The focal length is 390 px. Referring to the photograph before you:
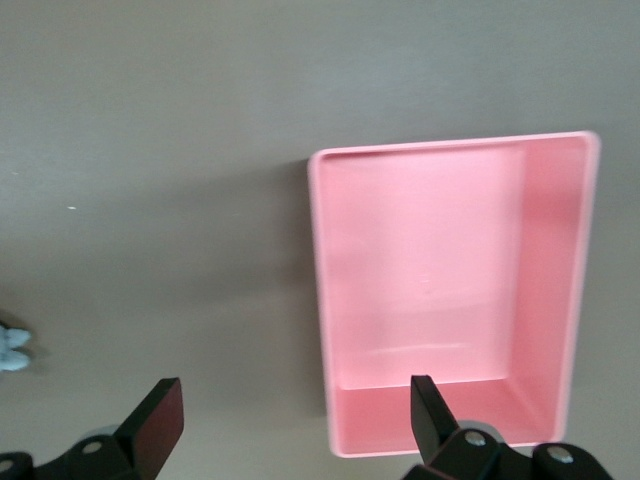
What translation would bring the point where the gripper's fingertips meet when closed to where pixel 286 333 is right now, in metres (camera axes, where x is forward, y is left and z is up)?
(0.311, 0.033, -0.053)

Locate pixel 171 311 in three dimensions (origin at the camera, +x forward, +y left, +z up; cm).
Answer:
(46.7, 18.3, -8.5)

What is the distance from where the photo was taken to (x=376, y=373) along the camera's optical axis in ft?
1.61

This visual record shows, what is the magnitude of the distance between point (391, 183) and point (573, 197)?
0.564 feet

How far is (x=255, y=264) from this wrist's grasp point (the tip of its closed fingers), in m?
0.30

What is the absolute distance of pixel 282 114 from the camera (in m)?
0.40

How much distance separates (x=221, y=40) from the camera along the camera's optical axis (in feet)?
1.26

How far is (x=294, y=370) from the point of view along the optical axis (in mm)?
489

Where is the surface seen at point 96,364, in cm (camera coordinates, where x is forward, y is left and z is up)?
(48.7, 28.7, -15.6)

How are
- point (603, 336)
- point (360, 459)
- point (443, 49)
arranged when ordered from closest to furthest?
point (443, 49) → point (603, 336) → point (360, 459)

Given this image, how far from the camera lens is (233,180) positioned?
42.3 cm

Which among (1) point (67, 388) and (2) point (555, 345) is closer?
(2) point (555, 345)

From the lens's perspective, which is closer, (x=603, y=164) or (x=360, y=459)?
(x=603, y=164)

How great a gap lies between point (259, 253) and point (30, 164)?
0.874 ft

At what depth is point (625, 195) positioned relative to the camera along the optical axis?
1.405 feet

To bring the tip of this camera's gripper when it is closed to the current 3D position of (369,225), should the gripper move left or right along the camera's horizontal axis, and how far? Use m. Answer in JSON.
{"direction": "right", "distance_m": 0.064}

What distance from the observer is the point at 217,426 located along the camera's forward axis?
513 millimetres

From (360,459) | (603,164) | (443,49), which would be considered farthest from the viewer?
(360,459)

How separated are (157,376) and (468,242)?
0.42m

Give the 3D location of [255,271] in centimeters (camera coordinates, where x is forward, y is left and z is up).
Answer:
(45.2, 7.8, -3.5)

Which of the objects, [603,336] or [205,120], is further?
[603,336]

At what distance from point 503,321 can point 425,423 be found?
1.297 feet

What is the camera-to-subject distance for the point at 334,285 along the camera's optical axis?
0.46 m

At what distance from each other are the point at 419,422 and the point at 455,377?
40.0cm

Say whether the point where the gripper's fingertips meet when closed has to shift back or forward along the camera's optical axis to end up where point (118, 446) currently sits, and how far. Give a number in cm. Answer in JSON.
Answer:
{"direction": "back", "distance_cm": 6.0}

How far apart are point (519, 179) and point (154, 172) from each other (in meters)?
0.40

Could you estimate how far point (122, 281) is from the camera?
45.6 centimetres
